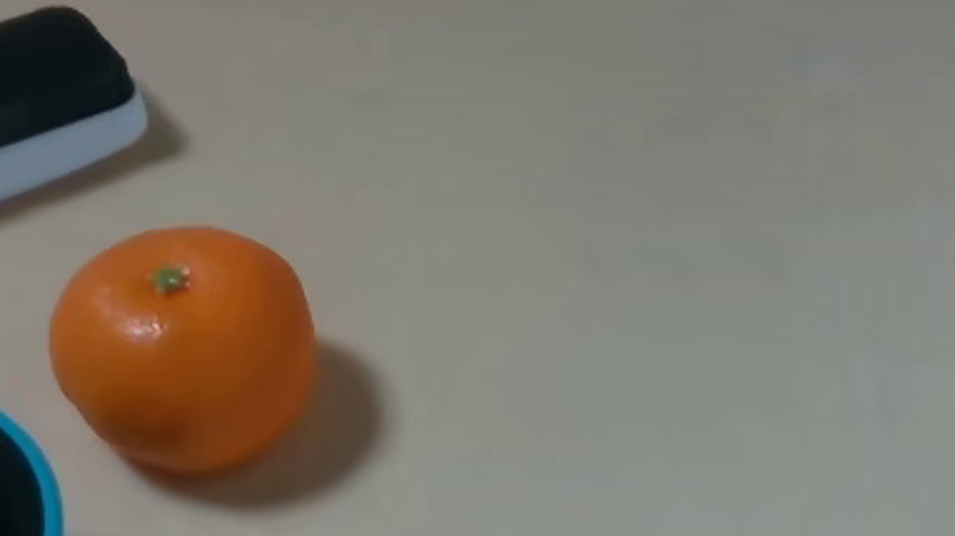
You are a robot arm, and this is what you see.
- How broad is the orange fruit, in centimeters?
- About 7.4 cm.
